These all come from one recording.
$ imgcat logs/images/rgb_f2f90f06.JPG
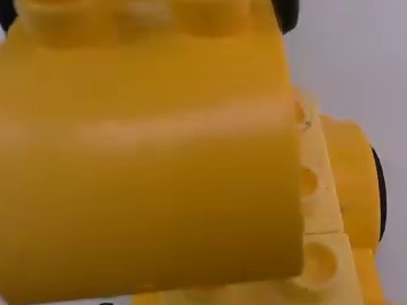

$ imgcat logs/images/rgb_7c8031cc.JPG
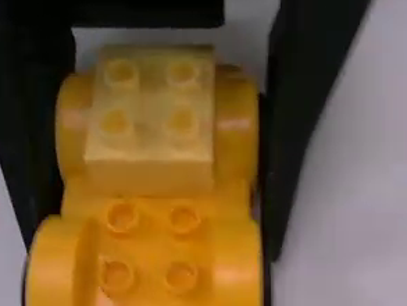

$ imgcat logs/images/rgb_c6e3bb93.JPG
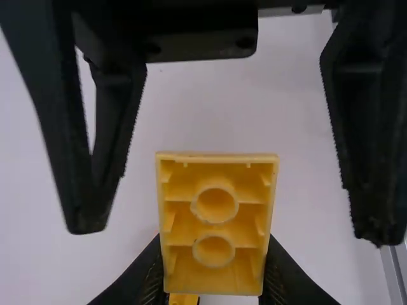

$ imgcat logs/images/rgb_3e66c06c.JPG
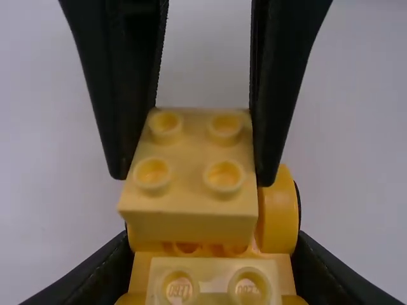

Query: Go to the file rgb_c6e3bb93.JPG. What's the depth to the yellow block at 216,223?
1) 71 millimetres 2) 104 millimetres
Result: 1)
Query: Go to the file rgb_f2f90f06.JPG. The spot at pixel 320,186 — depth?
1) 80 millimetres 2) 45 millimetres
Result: 1)
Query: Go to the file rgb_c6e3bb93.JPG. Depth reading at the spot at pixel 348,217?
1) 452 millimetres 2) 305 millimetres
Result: 2)
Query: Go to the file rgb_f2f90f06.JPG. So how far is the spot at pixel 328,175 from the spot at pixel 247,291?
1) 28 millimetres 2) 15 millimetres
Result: 1)
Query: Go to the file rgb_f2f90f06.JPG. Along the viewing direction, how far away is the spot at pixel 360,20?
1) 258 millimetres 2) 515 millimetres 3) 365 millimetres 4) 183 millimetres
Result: 4)
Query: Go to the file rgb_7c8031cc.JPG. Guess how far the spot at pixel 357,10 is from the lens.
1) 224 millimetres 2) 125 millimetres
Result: 2)
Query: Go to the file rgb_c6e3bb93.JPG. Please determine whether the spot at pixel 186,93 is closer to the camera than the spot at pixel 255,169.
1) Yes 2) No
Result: 2)
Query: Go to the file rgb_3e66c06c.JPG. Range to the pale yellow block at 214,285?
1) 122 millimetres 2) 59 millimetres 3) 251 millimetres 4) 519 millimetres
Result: 2)
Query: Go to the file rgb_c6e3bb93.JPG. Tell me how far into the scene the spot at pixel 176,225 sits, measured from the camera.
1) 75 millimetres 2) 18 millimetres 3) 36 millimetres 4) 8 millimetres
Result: 1)
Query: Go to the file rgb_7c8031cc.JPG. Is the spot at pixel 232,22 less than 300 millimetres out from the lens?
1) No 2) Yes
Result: 2)
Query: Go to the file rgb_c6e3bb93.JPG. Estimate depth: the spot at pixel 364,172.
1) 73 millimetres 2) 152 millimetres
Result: 1)
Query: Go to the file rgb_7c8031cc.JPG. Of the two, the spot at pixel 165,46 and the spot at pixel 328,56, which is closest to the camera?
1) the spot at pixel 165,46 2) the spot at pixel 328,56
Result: 2)
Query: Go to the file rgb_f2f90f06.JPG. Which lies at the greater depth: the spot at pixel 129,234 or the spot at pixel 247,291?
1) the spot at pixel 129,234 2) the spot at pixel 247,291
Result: 2)
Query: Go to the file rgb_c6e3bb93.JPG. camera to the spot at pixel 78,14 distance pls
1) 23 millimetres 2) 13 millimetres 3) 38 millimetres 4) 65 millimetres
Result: 4)
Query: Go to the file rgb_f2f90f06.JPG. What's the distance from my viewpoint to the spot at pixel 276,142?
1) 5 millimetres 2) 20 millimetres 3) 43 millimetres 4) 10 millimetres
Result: 3)
